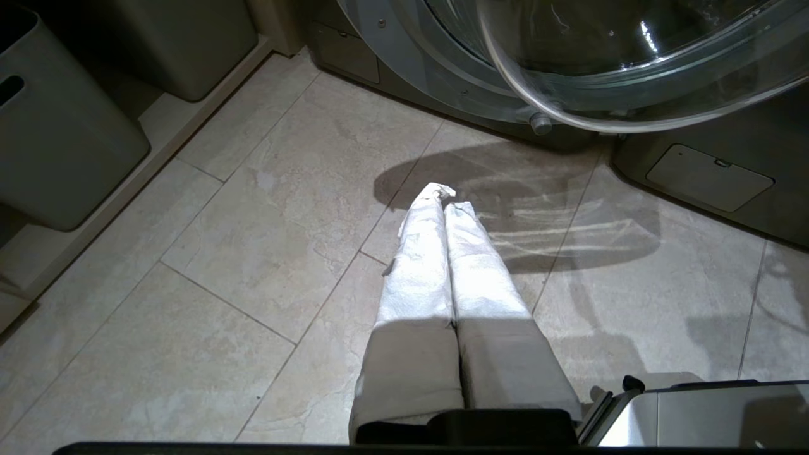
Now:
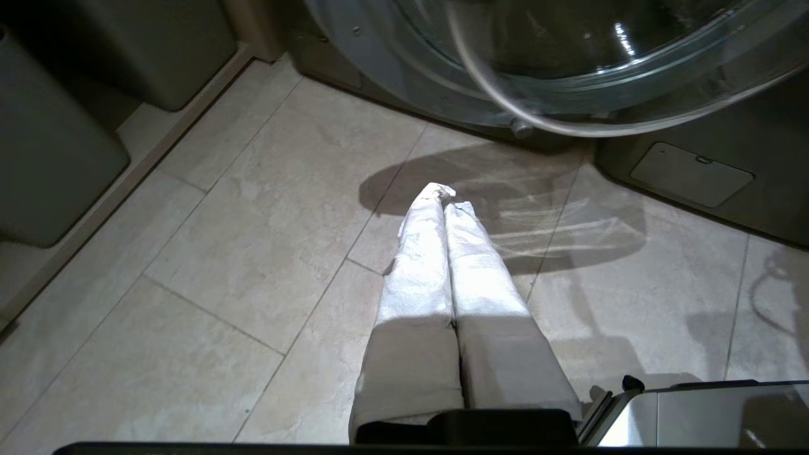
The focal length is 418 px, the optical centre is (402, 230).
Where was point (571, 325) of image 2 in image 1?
[582, 324]
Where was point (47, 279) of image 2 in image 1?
[67, 262]
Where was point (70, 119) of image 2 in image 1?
[95, 106]
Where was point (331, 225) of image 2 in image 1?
[345, 218]
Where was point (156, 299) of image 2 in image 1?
[172, 285]
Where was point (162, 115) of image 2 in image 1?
[182, 105]
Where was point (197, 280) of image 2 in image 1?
[212, 268]
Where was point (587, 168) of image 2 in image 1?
[603, 169]
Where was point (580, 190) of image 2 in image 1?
[595, 191]
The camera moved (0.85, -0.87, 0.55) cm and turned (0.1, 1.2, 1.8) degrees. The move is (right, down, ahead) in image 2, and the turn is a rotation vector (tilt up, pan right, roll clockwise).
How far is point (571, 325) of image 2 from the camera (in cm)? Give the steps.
Match in image 1: (582, 324)
Lens distortion: small
With the camera's turn undone = (582, 324) rotated by (-0.1, -1.2, -1.8) degrees = (575, 318)
Disparity in y = 318 - 325 = -7 px, too small to triangulate
Depth by eye ≈ 70.0 cm
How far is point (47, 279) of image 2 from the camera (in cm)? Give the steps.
Match in image 1: (67, 262)
Lens distortion: small
With the camera's turn undone = (67, 262) rotated by (-0.1, -1.2, -1.8) degrees = (54, 274)
Disparity in x = 54 - 47 = 7 px, too small to triangulate
Depth by eye ≈ 77.0 cm
